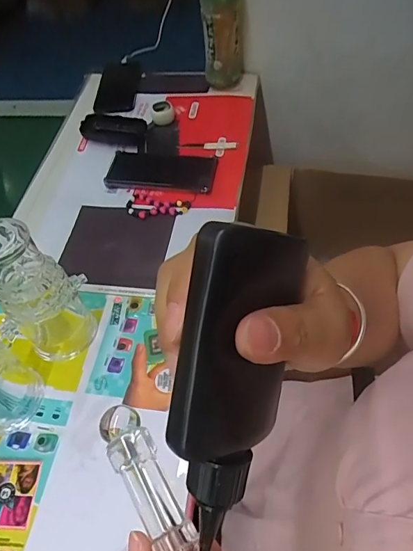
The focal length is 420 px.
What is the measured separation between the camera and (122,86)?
80.9 cm

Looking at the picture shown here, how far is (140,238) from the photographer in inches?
23.89

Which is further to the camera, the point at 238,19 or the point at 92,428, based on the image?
the point at 238,19

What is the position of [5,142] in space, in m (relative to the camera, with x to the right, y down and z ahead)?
(-0.456, -0.300, 0.954)

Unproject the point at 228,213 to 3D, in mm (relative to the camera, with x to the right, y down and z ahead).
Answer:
(31, -87, 600)

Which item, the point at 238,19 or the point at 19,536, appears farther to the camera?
the point at 238,19

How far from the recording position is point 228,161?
684 millimetres

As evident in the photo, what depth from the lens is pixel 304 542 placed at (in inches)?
13.03

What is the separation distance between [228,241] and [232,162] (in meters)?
0.57

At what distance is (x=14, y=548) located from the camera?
1.199 feet

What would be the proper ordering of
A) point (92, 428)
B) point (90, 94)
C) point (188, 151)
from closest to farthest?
point (92, 428)
point (188, 151)
point (90, 94)

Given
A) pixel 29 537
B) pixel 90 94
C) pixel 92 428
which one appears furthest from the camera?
pixel 90 94

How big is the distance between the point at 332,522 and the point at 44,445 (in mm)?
292

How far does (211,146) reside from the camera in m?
0.69

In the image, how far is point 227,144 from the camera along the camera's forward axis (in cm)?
68.1

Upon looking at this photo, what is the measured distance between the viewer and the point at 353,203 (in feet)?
2.76

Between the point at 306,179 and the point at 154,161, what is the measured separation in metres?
0.31

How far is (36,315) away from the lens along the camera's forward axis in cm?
40.9

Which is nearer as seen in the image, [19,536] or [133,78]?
[19,536]

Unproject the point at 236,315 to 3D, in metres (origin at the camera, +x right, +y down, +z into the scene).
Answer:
(0.011, 0.016, 0.162)

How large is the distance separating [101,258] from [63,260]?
59 mm

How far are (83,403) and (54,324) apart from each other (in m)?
0.09

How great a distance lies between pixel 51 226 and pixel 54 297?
0.922ft
